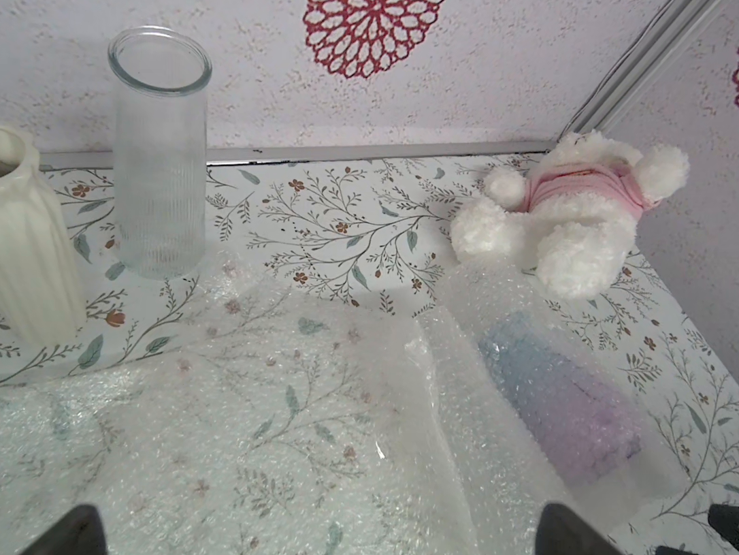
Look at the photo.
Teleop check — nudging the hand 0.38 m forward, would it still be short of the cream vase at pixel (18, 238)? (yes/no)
No
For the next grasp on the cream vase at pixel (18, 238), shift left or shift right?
Left
